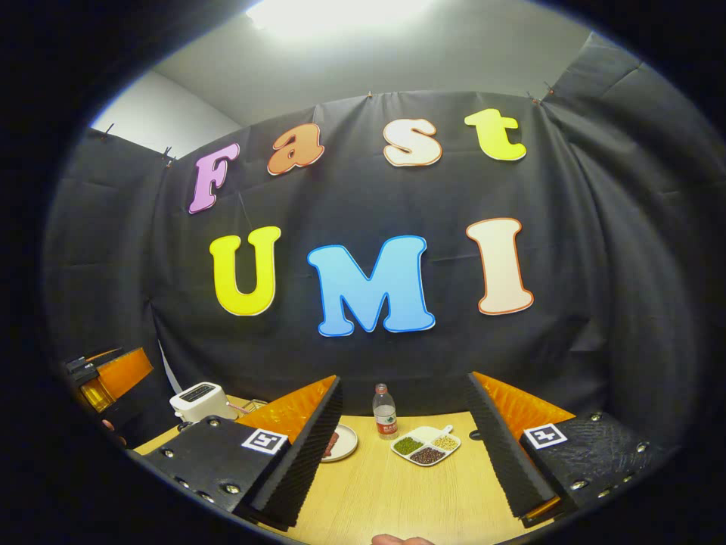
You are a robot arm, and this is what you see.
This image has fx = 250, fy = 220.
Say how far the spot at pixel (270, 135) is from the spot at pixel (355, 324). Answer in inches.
about 36 in
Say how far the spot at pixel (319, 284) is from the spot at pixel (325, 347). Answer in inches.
about 9 in
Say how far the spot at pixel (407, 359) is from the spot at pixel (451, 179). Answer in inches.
about 25 in
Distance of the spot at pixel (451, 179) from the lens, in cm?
about 67 cm
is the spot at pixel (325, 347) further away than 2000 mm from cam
no
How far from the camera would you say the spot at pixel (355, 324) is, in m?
about 0.70 m
